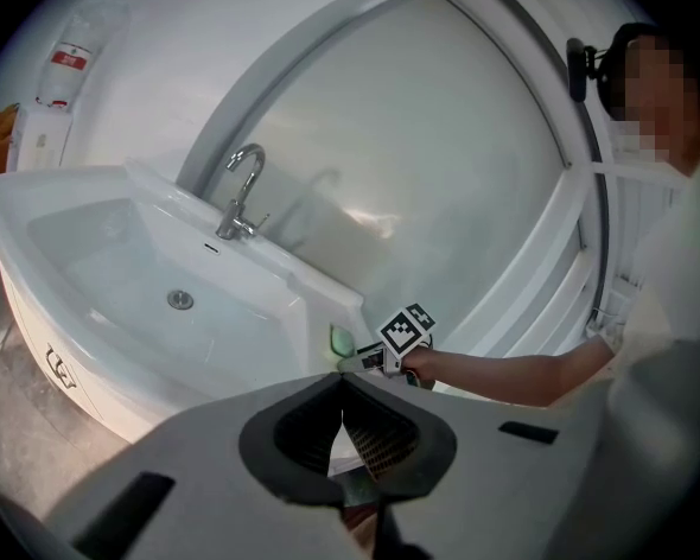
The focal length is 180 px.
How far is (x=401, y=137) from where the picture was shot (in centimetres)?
58.8

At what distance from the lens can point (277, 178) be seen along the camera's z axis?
576mm

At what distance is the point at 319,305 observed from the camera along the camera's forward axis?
533 mm

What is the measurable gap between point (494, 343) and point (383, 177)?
1.215 meters

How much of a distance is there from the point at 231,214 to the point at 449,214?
84.8 cm

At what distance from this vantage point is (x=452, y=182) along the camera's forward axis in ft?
2.261

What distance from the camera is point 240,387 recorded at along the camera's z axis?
28.8 centimetres

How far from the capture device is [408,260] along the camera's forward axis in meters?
0.803

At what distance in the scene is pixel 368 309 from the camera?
86.6 cm

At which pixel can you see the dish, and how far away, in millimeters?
[343, 341], 401 millimeters

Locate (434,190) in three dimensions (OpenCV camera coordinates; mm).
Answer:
(366, -386, 693)

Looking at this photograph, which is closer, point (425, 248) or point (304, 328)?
point (304, 328)

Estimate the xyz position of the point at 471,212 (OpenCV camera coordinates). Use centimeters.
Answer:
(59.5, -33.0, 76.3)

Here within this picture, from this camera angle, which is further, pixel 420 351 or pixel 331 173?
pixel 331 173

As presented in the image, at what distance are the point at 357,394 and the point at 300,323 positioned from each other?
0.369 metres

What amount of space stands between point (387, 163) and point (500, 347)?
181.1 cm

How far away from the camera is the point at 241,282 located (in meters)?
0.444

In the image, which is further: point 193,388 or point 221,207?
point 221,207
